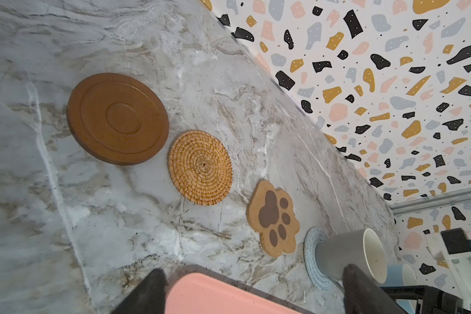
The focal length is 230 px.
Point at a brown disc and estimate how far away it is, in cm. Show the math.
Pixel: (116, 112)
Opposite edges: (93, 155), (141, 82)
Size in pixels = sqrt((141 - 93)^2 + (155 - 82)^2) = 87 px
Real size ≈ 10.8 cm
Depth = focal length * real size / size in pixels = 230 * 10.8 / 87 = 28.6 cm
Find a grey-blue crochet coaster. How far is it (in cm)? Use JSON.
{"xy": [316, 235], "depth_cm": 47.0}
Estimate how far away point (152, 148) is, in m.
0.291
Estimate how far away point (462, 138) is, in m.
0.630
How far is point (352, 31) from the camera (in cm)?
49.8
